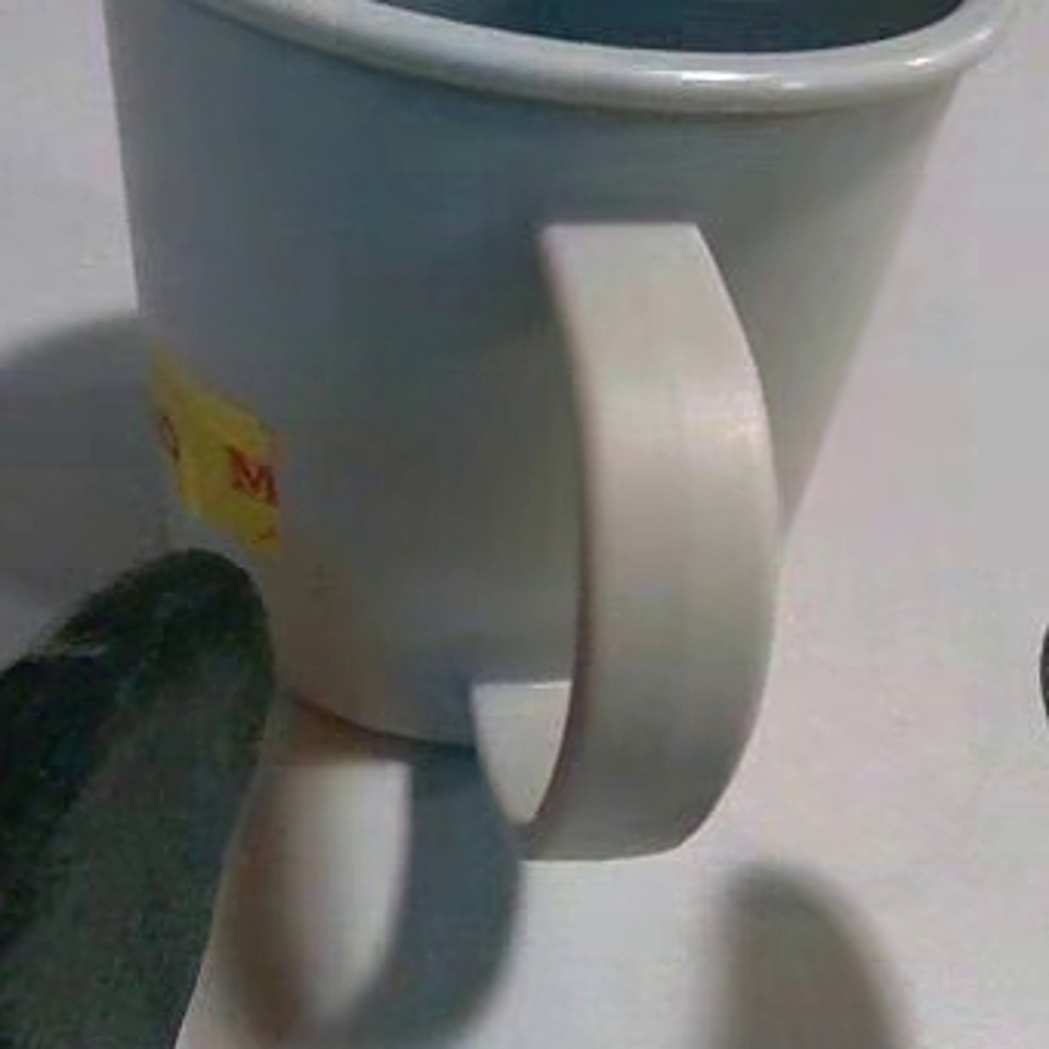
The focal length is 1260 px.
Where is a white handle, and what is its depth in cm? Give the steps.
Location: (606, 763)
Endpoints: (593, 855), (688, 227)
Apparent size = √((688 − 593)² + (855 − 227)²) = 635 px
Real size ≈ 4.6 cm
Depth = focal length × real size ÷ apparent size = 1260 × 4.6 ÷ 635 = 9.1 cm
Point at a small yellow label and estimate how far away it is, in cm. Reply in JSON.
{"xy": [217, 442], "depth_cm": 11.9}
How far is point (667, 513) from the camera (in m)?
0.079
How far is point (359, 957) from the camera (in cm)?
12.0
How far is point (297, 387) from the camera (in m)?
0.108
